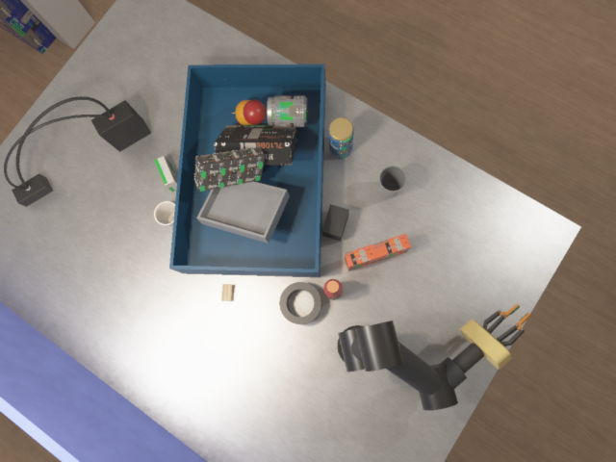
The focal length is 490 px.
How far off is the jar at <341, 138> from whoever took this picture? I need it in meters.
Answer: approx. 1.32 m
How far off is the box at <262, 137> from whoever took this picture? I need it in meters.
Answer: approx. 1.36 m
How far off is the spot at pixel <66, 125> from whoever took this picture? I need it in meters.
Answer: approx. 1.55 m
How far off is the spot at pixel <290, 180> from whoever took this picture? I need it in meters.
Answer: approx. 1.46 m
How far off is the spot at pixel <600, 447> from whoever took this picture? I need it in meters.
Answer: approx. 2.08 m
